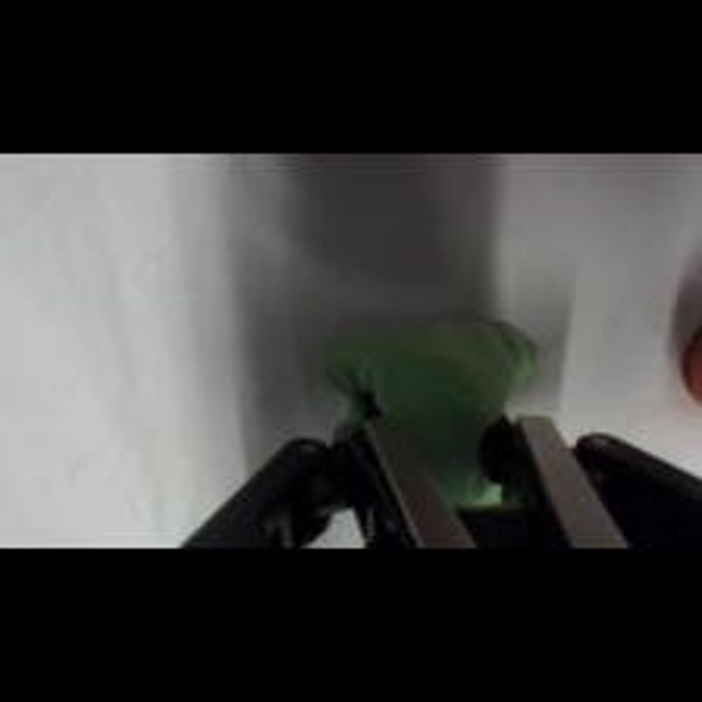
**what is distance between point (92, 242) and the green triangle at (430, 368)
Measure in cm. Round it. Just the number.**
14

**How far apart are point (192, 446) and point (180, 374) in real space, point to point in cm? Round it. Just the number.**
4

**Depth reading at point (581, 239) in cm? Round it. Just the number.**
15

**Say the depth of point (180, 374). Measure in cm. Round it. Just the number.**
16

